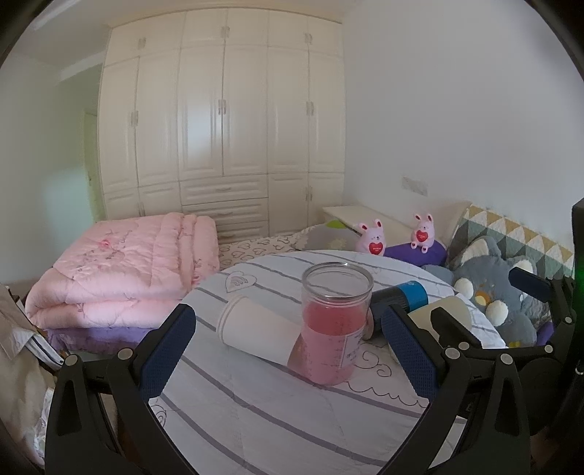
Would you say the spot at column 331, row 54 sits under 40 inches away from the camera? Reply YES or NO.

NO.

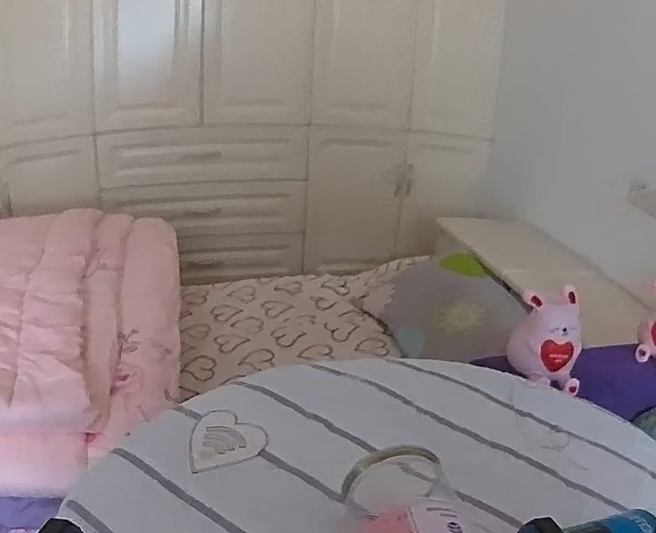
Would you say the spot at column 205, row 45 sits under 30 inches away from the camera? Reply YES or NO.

NO.

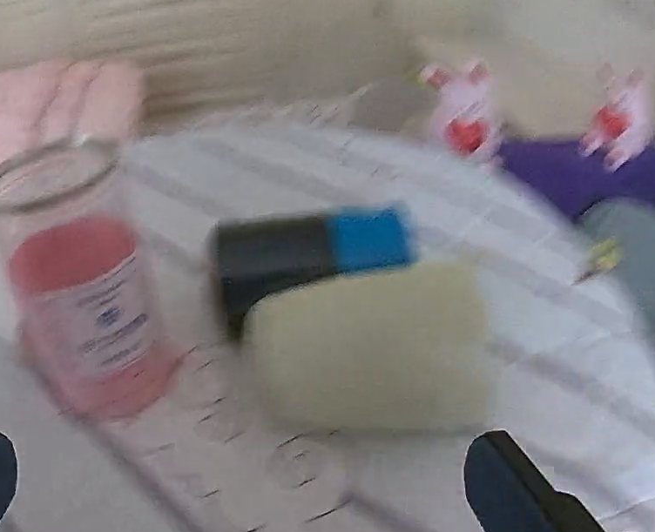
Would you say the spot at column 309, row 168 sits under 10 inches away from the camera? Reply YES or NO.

NO.

